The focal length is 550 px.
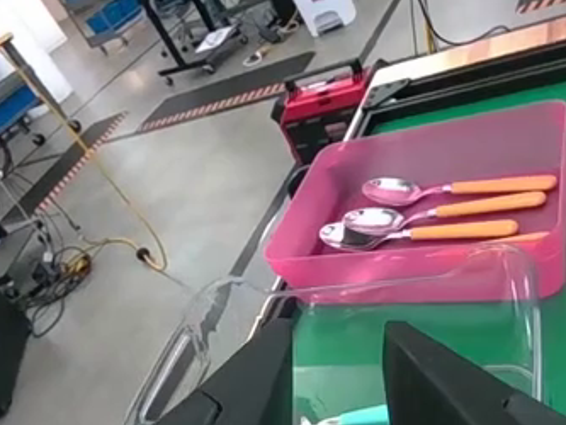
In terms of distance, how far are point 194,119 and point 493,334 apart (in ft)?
11.875

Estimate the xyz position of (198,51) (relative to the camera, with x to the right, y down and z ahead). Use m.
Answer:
(-0.706, -1.324, 4.655)

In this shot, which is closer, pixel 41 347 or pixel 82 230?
pixel 41 347

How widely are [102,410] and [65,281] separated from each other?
1.096 metres

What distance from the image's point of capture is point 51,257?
3.037 m

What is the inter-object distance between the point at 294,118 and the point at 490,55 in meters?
1.485

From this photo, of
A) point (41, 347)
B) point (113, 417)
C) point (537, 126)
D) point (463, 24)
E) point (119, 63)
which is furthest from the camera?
point (119, 63)

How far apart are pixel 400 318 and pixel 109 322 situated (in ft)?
6.989

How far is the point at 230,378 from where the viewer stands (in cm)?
7.8

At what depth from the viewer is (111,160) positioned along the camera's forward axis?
399.6 cm

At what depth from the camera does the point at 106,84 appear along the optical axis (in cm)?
573.1

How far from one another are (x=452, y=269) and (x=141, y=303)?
6.981 feet

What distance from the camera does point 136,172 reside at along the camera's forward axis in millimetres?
3597

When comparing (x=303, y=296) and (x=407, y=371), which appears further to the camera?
(x=303, y=296)

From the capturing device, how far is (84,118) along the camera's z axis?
5.254m

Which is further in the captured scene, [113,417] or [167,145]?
[167,145]

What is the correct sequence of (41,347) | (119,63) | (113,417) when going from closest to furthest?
1. (113,417)
2. (41,347)
3. (119,63)

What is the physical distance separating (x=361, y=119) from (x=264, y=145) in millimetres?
2304

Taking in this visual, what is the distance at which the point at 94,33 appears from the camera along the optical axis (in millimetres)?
5779

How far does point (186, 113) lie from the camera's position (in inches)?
157.34

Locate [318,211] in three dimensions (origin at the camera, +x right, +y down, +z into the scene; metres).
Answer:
(0.038, 0.000, 0.598)

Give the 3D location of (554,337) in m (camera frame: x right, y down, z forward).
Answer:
(0.193, 0.089, 0.383)

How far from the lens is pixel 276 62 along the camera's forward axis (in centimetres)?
394.5
